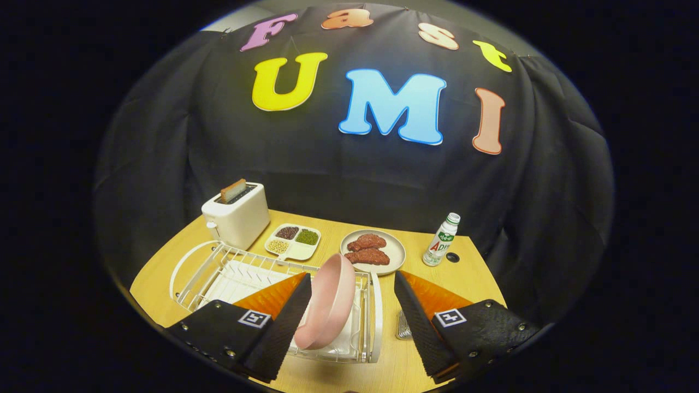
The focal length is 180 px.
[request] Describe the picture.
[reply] A two-fingered gripper is over a wooden table with a toaster, a rack holding a pink bowl-like item, plates of food and a bottle, in front of a black curtain with colourful letters.
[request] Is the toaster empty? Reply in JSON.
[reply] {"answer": "no"}
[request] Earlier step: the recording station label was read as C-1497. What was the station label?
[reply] The station label was C-1497.
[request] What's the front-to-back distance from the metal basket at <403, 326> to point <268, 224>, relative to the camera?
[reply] 35.1 cm
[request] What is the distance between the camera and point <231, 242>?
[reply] 41.3 cm
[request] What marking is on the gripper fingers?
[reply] Each gripper finger has a square black-and-white marker on it.
